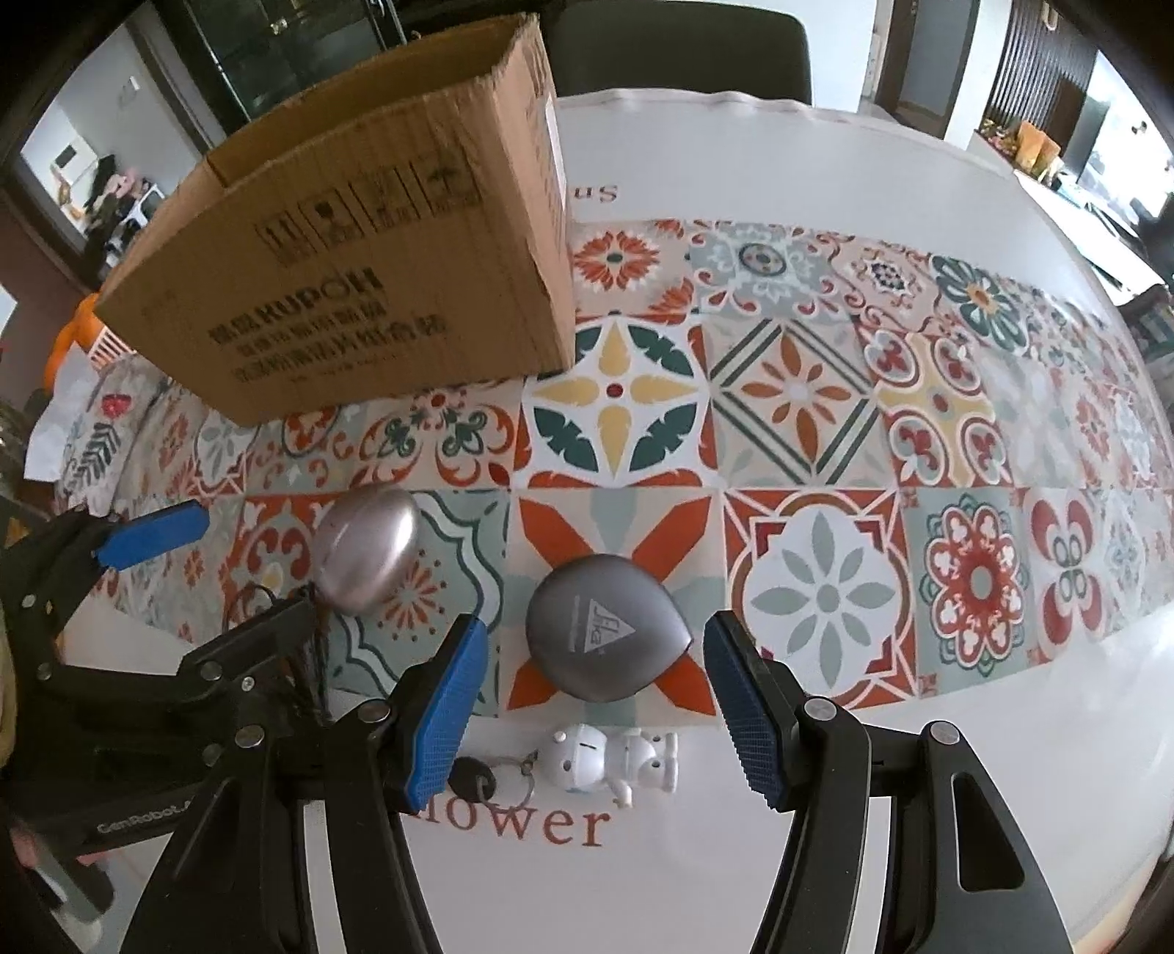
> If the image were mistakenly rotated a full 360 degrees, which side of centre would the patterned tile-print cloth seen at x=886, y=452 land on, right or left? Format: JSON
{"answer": "right"}
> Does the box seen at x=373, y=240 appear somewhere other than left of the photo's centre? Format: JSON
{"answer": "no"}
